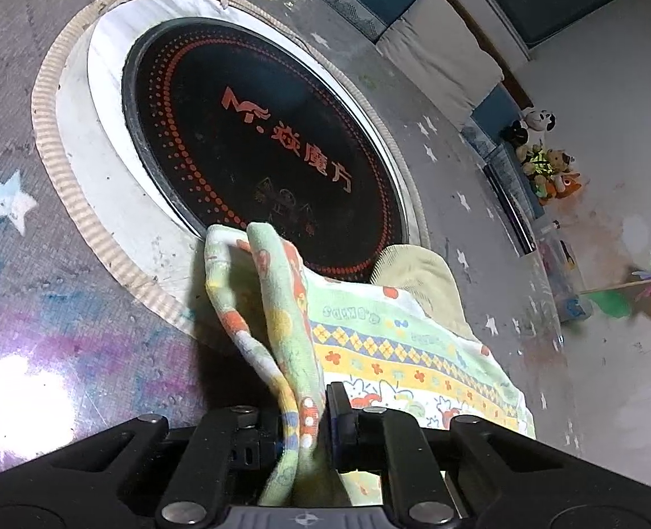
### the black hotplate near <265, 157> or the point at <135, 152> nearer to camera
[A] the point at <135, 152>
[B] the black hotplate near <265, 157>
A

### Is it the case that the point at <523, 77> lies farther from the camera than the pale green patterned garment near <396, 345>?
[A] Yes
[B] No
A

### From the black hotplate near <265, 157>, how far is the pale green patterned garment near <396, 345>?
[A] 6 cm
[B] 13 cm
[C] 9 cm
B

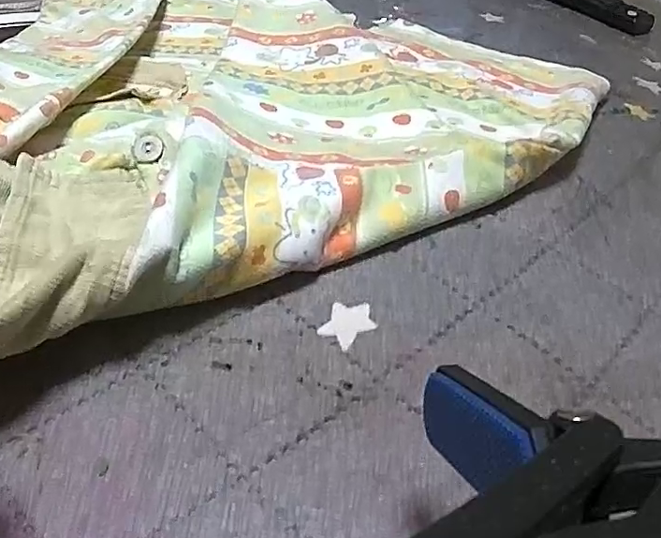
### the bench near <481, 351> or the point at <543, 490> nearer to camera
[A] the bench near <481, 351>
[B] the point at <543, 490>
B

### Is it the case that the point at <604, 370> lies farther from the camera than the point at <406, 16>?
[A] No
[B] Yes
A

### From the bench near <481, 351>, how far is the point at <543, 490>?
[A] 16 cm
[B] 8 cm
A

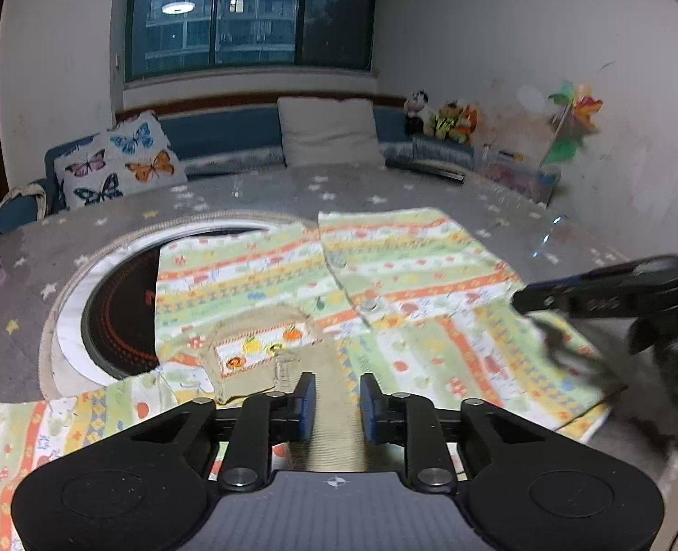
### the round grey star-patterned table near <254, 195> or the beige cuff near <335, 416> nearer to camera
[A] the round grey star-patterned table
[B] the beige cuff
B

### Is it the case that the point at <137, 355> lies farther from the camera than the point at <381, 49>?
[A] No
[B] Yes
A

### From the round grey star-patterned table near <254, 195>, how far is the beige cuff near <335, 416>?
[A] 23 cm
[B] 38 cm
B

